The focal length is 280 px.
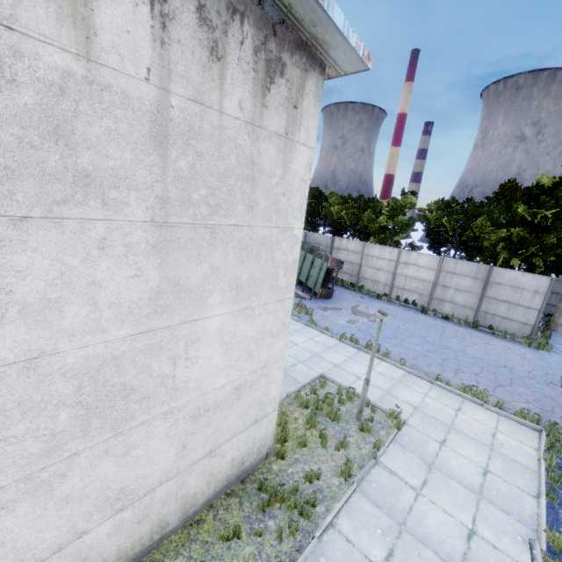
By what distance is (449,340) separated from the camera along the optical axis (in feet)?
48.3

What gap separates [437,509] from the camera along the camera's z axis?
231 inches

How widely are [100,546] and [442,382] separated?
10762 mm

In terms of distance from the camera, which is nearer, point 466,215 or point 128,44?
point 128,44

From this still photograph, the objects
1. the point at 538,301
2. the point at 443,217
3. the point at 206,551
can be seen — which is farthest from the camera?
the point at 443,217

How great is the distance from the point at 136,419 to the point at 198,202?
9.80ft

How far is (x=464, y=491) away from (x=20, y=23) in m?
10.0

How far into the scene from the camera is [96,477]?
3.55 meters

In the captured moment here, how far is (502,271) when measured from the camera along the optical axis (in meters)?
16.5

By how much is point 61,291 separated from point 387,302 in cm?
1989

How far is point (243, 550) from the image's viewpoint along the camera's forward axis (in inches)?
188

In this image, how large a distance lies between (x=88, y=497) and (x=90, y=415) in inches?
46.8

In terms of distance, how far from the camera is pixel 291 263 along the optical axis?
530cm

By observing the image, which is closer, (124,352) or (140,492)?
(124,352)

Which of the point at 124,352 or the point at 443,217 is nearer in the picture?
the point at 124,352

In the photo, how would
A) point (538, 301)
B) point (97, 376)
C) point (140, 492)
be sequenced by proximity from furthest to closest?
point (538, 301)
point (140, 492)
point (97, 376)

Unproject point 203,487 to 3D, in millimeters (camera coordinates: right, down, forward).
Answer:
(-1417, 3772, 5125)

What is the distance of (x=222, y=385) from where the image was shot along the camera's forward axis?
4793 mm

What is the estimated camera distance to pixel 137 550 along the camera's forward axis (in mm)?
4363

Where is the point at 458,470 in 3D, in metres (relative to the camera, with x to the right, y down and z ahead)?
(4.35, 4.63, 6.88)

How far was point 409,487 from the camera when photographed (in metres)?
6.26

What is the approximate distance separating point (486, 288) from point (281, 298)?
17.2 m

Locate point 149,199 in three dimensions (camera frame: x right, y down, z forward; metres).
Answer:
(-1.47, -0.91, 3.14)
